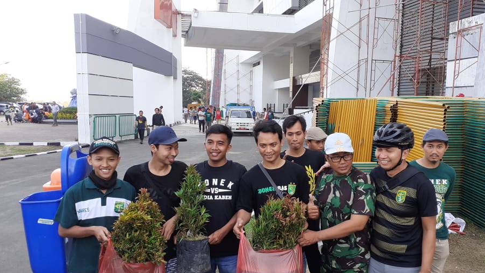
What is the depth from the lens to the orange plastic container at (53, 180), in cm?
352.1
